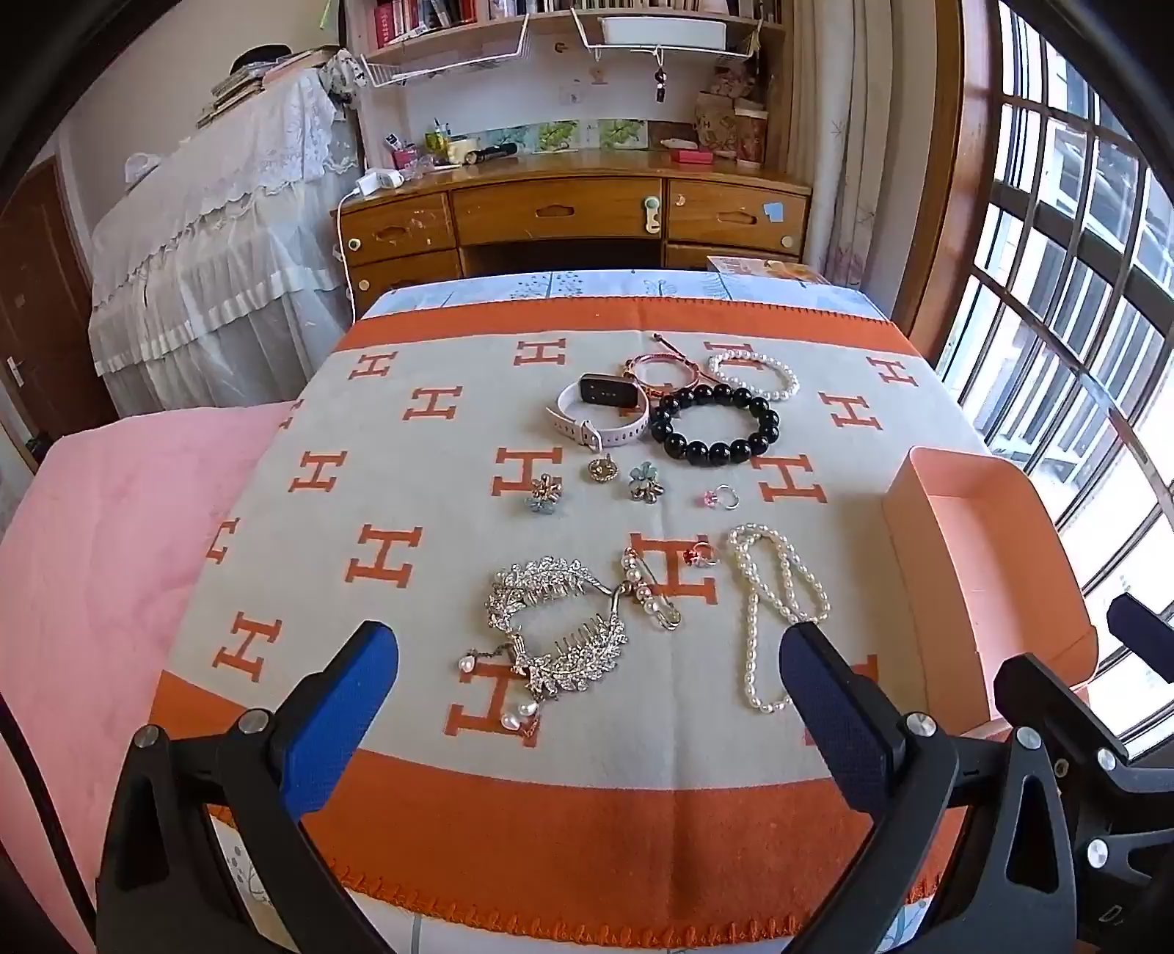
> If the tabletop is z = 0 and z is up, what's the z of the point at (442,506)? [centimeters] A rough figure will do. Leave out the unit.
0
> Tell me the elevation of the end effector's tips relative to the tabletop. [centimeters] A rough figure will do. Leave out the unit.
9
